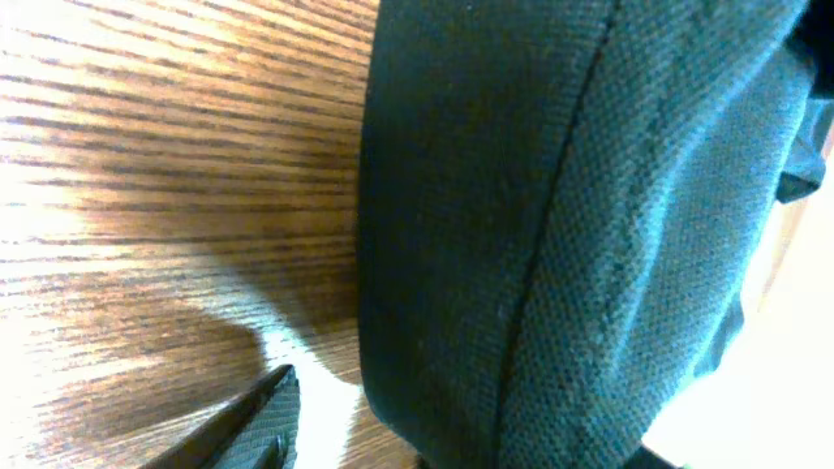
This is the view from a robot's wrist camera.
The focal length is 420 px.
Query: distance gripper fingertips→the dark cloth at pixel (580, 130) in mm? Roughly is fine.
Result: about 66 millimeters
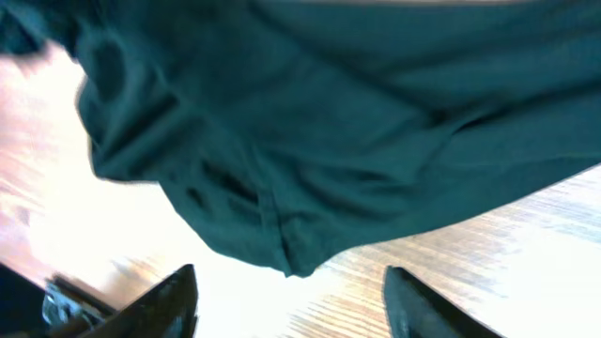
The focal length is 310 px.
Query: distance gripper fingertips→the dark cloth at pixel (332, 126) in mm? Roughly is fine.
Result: about 198 millimeters
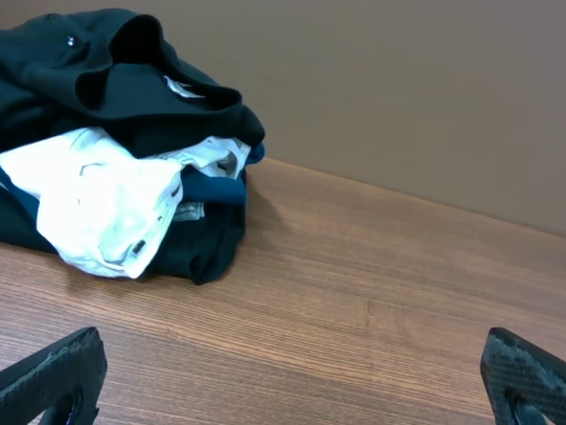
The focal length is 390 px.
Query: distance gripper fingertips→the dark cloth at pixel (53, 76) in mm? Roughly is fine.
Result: about 289 millimeters
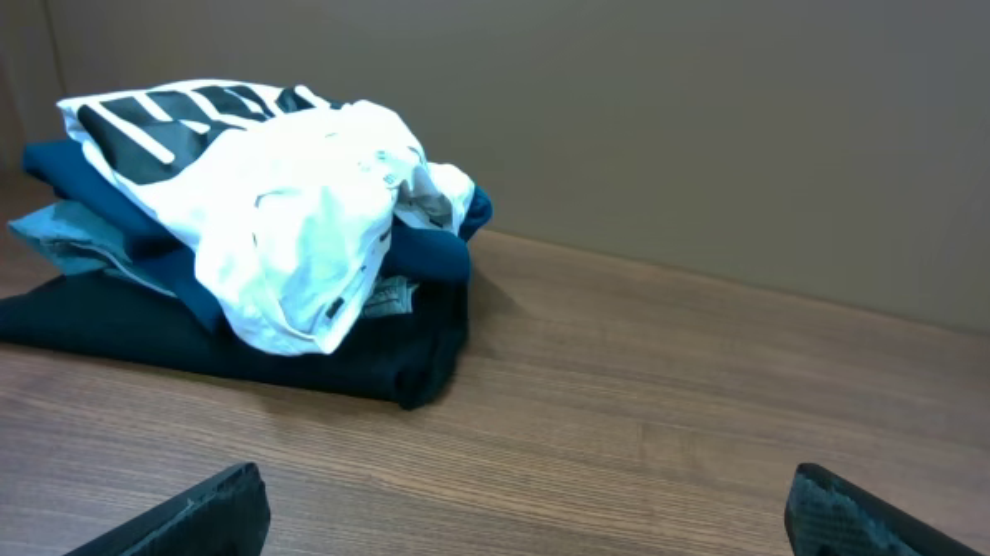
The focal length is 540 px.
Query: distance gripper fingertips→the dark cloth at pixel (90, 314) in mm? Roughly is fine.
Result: about 364 millimeters
